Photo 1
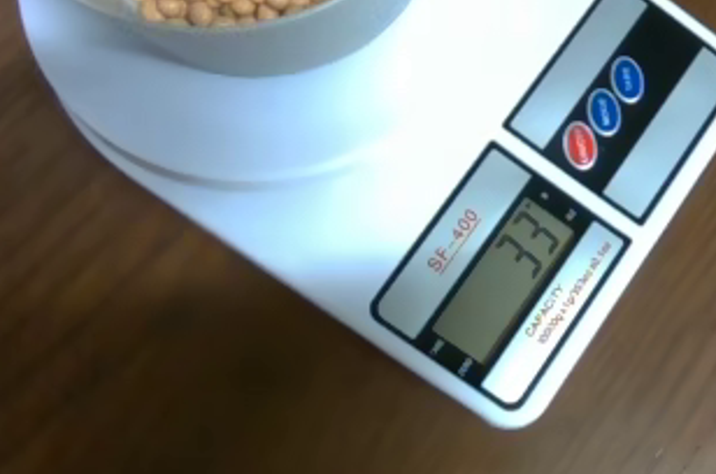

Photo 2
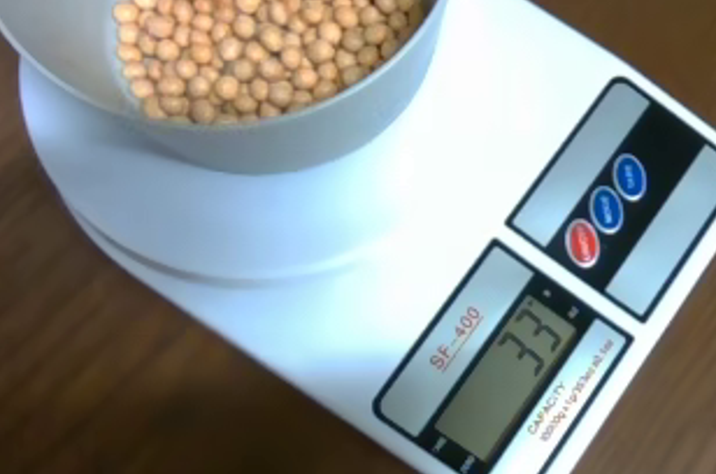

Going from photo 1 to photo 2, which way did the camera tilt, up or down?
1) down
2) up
2)
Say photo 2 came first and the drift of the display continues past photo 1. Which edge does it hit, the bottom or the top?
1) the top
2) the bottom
1)
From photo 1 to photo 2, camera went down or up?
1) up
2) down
1)
